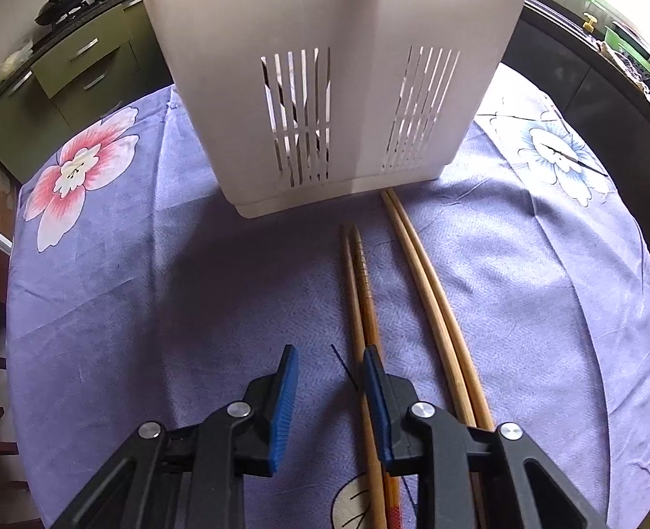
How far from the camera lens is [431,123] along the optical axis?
4.99 inches

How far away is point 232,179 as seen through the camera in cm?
13.0

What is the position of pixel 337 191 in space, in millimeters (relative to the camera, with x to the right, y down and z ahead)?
(7, -41, 162)

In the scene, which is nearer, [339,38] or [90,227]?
[339,38]

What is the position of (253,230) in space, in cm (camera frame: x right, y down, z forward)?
(-4.0, -1.9, 16.2)

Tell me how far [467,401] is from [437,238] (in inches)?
3.57

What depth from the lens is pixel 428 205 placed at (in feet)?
0.556

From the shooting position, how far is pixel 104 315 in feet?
0.462

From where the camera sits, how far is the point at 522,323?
139 millimetres

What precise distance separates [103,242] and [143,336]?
8.2 cm

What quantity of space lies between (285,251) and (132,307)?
0.317ft

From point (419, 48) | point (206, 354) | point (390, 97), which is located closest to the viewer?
point (419, 48)

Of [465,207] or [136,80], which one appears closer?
[465,207]

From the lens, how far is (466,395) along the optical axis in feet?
0.396

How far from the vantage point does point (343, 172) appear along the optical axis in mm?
148

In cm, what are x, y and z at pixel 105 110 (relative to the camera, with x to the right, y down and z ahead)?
(-117.3, -84.5, 108.6)

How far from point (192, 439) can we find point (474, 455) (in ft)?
0.263

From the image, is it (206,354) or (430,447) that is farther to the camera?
(206,354)

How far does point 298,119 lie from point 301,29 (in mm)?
40

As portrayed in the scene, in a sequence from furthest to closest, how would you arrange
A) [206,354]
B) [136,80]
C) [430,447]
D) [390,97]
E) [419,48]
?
[136,80], [206,354], [390,97], [419,48], [430,447]

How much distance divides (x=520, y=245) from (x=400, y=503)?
0.167m

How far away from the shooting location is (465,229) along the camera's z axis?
0.536 feet

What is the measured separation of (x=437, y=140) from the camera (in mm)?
140
